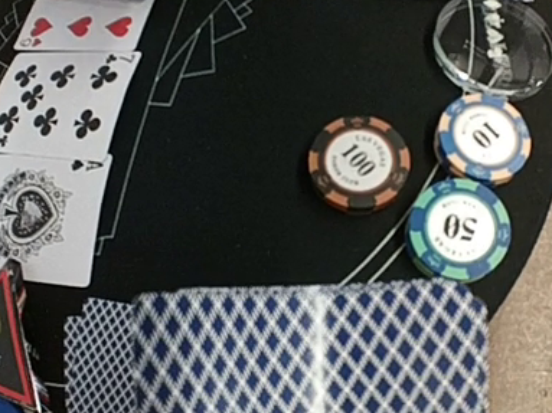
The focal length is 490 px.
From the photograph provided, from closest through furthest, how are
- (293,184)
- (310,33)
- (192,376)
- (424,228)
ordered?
1. (192,376)
2. (424,228)
3. (293,184)
4. (310,33)

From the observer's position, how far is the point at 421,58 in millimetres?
209

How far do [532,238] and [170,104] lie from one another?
6.68 inches

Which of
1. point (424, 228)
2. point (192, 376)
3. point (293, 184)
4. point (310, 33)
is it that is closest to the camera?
point (192, 376)

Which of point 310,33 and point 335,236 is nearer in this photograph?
point 335,236

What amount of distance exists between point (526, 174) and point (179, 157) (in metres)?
0.150

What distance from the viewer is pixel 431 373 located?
0.065m

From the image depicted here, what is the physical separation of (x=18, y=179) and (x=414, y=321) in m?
0.214

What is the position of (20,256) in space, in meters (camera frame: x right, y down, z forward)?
(-0.119, 0.024, 0.204)

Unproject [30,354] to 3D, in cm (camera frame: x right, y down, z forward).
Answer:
(-10.8, 6.5, 18.9)

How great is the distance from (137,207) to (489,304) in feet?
0.492

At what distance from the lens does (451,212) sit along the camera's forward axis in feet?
0.574

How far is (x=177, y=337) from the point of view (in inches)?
2.54

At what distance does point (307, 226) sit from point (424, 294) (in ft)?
0.409

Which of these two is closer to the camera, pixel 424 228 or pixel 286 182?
pixel 424 228

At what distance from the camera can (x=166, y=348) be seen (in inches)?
2.52

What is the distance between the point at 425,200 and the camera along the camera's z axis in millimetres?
178

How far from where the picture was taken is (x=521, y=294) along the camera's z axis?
6.81 inches

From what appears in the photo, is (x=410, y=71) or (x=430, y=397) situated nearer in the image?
(x=430, y=397)

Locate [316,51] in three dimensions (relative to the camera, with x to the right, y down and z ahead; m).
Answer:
(0.018, -0.073, 0.218)

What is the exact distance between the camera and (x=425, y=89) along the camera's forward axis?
204 millimetres

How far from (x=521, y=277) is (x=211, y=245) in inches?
4.94

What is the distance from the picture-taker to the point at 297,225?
7.56 inches
